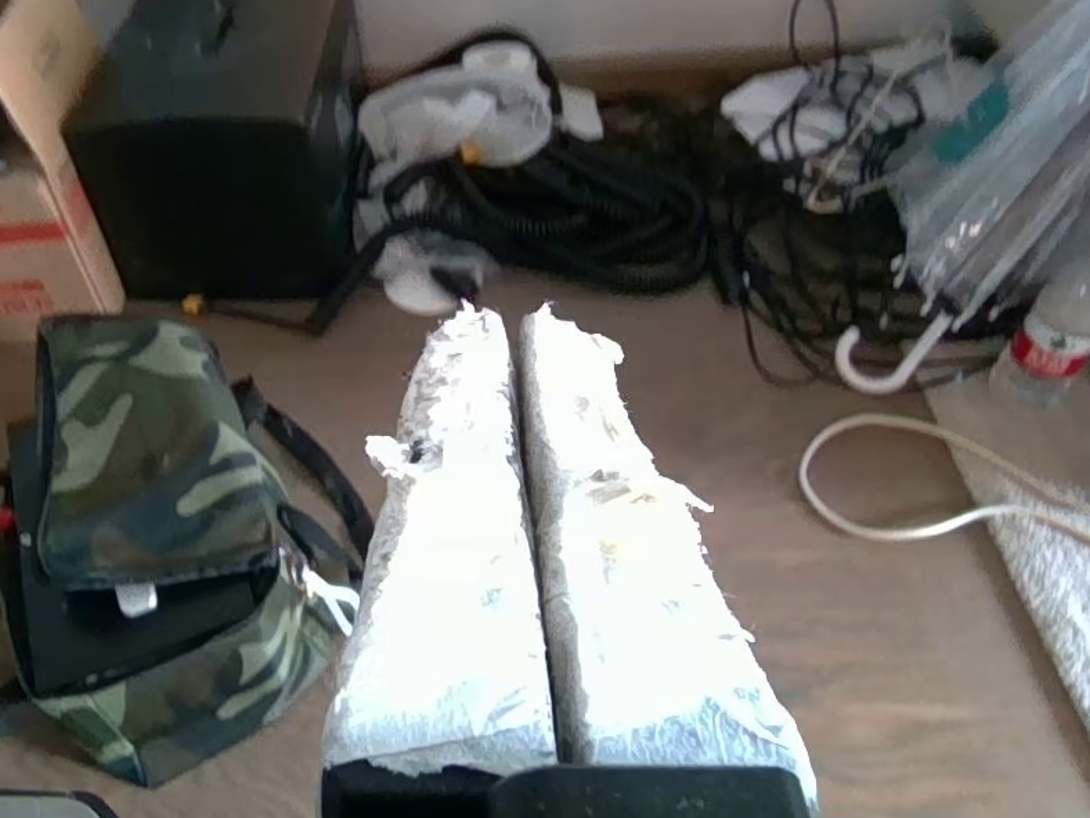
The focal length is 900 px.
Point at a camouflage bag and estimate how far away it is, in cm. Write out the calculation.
Pixel: (150, 514)
Edges: (4, 502), (306, 686)
Apparent span = √((306 - 4)² + (686 - 502)²) = 354 px
Real span ≈ 28.4 cm
Distance from the camera = focal length × real span / apparent span = 900 × 28.4 / 354 = 72.2 cm
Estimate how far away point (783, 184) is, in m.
1.073
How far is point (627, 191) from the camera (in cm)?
107.8
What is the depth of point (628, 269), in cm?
105.7
